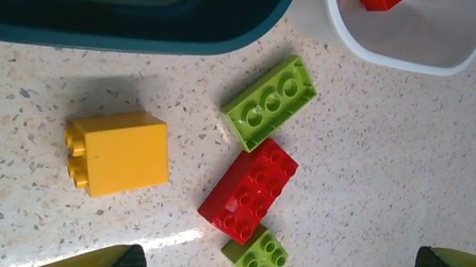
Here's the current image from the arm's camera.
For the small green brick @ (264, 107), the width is 3.3 centimeters.
